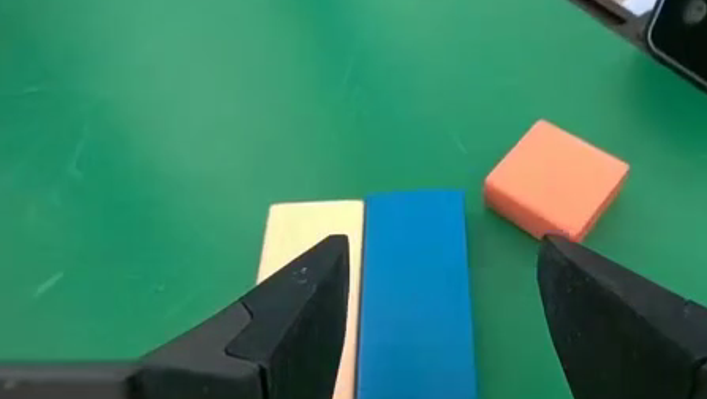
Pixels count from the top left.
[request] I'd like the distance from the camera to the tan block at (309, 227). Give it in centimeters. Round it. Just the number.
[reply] 15
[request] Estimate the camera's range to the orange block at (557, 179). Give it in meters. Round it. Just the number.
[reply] 0.14
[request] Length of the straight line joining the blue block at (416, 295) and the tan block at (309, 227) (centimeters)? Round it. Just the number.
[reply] 4
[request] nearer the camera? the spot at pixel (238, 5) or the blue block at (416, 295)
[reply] blue block at (416, 295)
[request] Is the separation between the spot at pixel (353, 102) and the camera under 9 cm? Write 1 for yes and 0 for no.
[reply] 0
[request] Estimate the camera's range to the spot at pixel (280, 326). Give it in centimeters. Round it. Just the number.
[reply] 7
